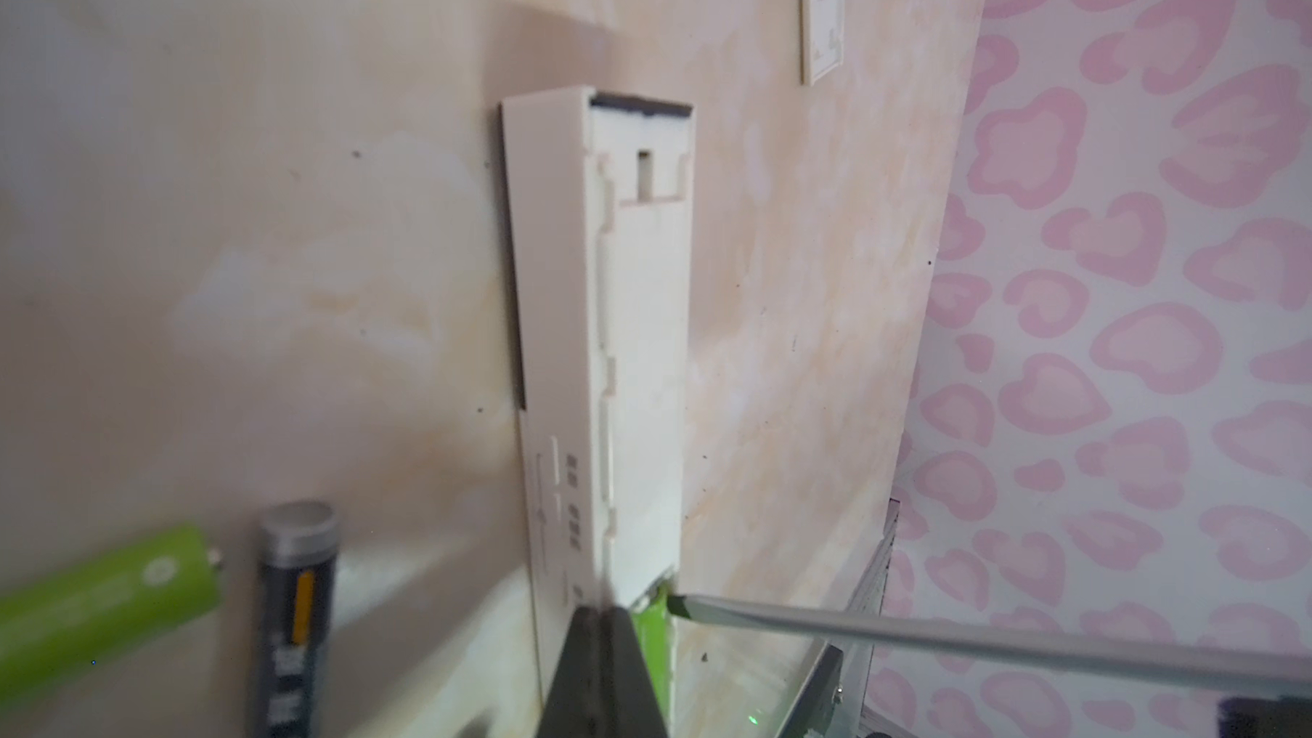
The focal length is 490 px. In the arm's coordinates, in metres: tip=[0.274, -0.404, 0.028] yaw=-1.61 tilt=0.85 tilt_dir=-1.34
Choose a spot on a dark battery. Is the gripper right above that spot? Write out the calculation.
Dark battery: at (298, 552)
Spot straight below the gripper: (529, 592)
Gap right in the image ≈ -0.042 m
Gap up in the image ≈ 0.034 m
Image right, in the arm's axes = (cos(yaw), sin(yaw)) = (cos(-1.61), sin(-1.61)) = (-0.039, -0.999)
Image up, in the arm's axes = (-sin(yaw), cos(yaw)) = (0.999, -0.039)
Move = gap right × image right + gap up × image up = -0.042 × (-0.039, -0.999) + 0.034 × (0.999, -0.039) = (0.036, 0.041) m
Goal = tip + move = (0.274, -0.404) + (0.036, 0.041) = (0.310, -0.363) m
Distance to move = √(0.036² + 0.041²) = 0.055 m
Lined up (within 0.02 m)? 0.055 ≥ 0.02, so no
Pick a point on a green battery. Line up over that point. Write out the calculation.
Green battery: at (41, 634)
Spot straight below the gripper: (529, 592)
Gap right in the image ≈ -0.065 m
Gap up in the image ≈ 0.038 m (measured in the arm's xy plane; from this camera angle, the point appears below the landing spot)
Image right, in the arm's axes = (cos(yaw), sin(yaw)) = (cos(-1.61), sin(-1.61)) = (-0.039, -0.999)
Image up, in the arm's axes = (-sin(yaw), cos(yaw)) = (0.999, -0.039)
Move = gap right × image right + gap up × image up = -0.065 × (-0.039, -0.999) + 0.038 × (0.999, -0.039) = (0.040, 0.063) m
Goal = tip + move = (0.274, -0.404) + (0.040, 0.063) = (0.314, -0.341) m
Distance to move = √(0.040² + 0.063²) = 0.075 m
Lined up already (within 0.02 m)? 0.075 ≥ 0.02, so no
